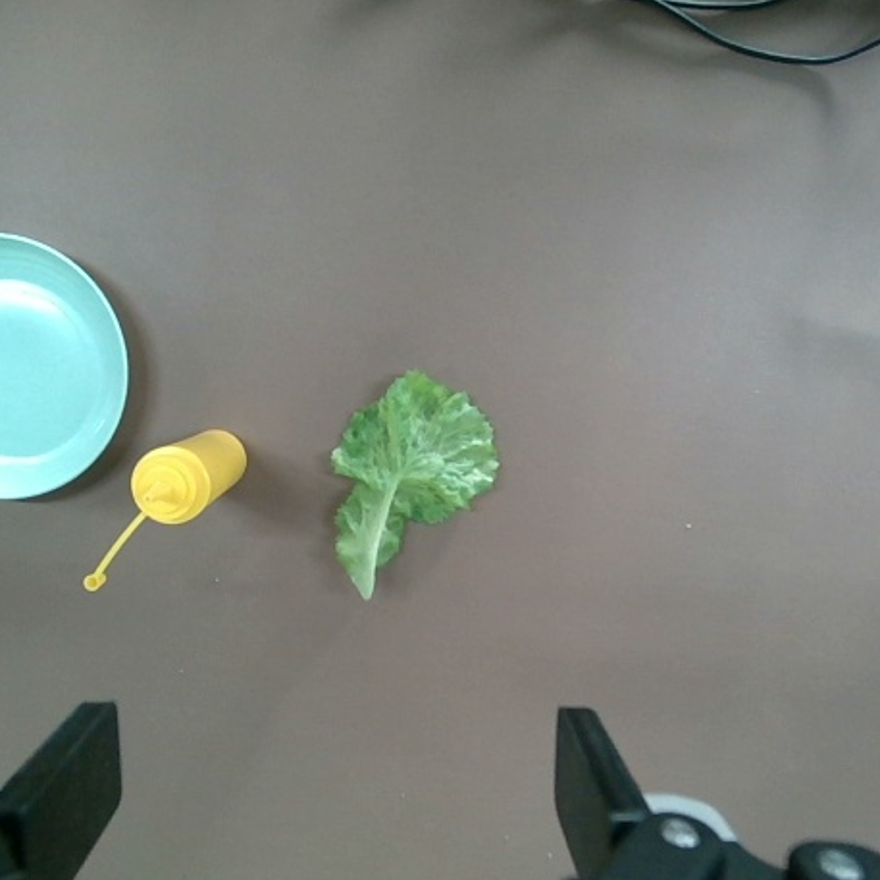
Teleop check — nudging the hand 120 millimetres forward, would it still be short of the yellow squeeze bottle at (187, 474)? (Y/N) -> Y
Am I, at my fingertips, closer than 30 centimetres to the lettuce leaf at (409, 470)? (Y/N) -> N
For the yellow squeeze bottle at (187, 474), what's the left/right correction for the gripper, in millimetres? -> left: 109 millimetres
